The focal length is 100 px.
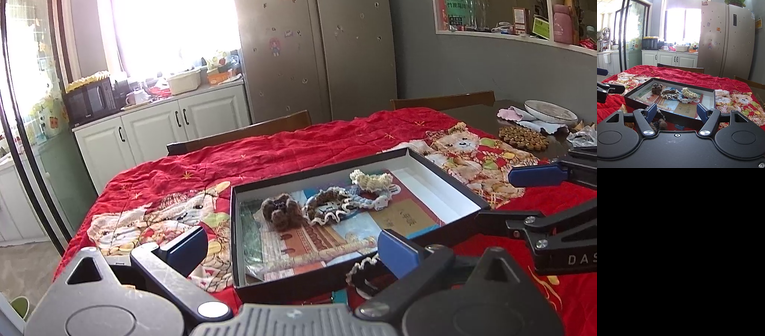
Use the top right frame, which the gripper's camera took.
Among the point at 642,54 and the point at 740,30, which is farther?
the point at 642,54

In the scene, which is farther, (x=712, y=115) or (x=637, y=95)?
(x=637, y=95)

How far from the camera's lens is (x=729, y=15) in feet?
3.410

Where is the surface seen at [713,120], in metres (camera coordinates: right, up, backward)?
(0.028, -0.031, -0.073)

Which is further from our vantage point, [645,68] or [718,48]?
[718,48]

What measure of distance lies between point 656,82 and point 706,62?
1131mm

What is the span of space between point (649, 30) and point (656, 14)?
0.487m

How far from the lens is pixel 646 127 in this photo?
6.1 cm

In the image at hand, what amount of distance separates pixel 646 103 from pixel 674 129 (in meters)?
0.152

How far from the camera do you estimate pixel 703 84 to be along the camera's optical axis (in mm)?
544

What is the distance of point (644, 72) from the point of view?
2.141 feet

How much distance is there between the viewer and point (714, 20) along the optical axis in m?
1.143

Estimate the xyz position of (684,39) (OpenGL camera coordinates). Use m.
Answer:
(0.091, 1.085, -2.165)

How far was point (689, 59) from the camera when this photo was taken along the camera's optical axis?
185.4 cm

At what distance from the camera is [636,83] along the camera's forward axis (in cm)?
49.5

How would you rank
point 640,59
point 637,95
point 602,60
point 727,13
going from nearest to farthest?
point 637,95, point 727,13, point 640,59, point 602,60

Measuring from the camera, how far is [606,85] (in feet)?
0.430

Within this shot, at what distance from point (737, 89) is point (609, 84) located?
23.20 inches

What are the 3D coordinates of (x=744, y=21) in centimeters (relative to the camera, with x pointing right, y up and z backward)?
(98.9, 94.3, -99.8)

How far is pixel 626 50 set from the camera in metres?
1.747

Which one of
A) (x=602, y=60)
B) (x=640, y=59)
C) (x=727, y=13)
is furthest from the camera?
(x=602, y=60)

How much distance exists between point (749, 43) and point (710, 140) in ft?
5.348

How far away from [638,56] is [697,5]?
76.45 inches
